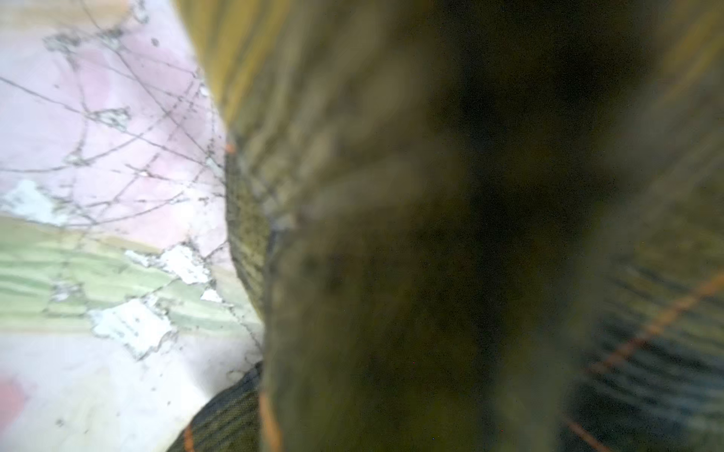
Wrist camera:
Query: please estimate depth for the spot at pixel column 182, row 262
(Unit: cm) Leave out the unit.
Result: 9.6
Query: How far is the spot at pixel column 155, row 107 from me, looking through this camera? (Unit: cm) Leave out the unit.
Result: 8.8
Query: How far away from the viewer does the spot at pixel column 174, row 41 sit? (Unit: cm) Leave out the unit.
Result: 8.6
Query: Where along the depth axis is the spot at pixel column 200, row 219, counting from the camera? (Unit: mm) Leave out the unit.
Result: 95
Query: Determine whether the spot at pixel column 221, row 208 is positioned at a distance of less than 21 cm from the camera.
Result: Yes.
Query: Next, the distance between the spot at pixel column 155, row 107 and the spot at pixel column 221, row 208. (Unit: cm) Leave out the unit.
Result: 3.9
